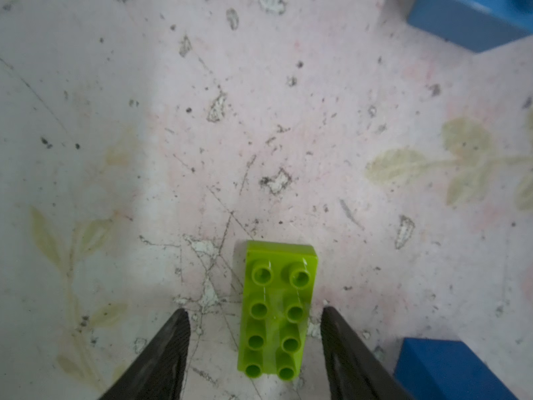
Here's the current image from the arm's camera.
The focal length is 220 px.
the green building block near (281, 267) L-R distance from jaws (centimeters; use signs: + is right)	1.1
Cam view up-or-down from the tool axis for the green building block	up
